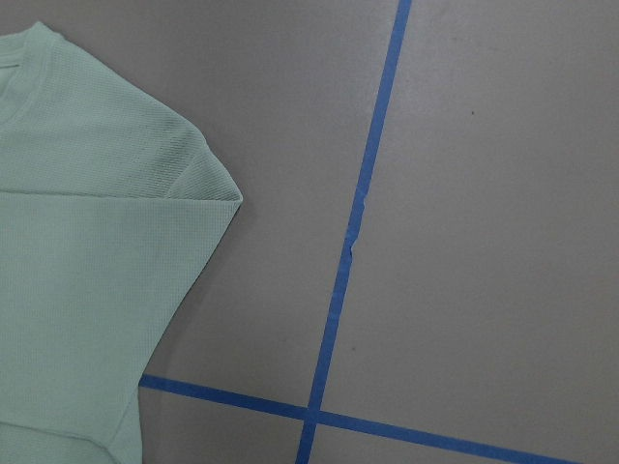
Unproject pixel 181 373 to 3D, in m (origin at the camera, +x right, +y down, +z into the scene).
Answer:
(-0.099, 0.110, 0.343)

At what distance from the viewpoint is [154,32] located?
0.362m

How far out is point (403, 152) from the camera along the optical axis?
1.195 feet

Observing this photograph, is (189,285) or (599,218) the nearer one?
(189,285)

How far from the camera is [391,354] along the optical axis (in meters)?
0.352

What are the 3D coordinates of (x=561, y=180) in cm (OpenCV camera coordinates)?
(20.7, -4.2, 36.8)

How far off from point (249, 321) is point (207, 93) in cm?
18.6

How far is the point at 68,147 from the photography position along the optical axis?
1.150 ft

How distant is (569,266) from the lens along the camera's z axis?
363mm

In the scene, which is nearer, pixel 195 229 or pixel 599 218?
pixel 195 229

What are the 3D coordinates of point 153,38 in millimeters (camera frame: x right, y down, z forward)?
(-127, -156, 362)

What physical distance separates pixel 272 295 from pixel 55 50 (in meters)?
0.259

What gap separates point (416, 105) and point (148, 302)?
0.264 meters

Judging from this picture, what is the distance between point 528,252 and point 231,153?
0.253m

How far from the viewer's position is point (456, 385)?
0.352 metres

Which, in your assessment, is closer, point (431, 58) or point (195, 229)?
point (195, 229)

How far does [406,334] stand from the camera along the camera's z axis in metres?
0.353

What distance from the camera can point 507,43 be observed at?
0.375m

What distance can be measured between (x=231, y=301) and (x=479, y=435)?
22.1 cm

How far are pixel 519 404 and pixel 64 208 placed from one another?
0.388 m

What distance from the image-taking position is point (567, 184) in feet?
1.208
